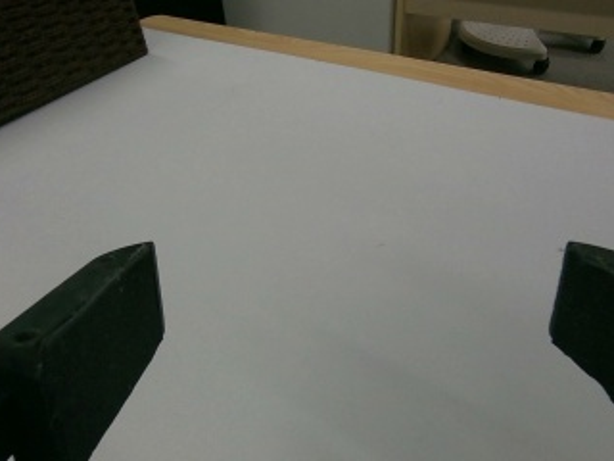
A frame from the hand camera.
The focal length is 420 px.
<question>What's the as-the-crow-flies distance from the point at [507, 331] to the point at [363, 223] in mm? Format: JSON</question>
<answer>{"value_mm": 108}</answer>
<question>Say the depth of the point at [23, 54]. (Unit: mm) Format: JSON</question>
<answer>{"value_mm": 413}</answer>
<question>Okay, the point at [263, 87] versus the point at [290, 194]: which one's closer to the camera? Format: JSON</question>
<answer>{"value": "point at [290, 194]"}</answer>
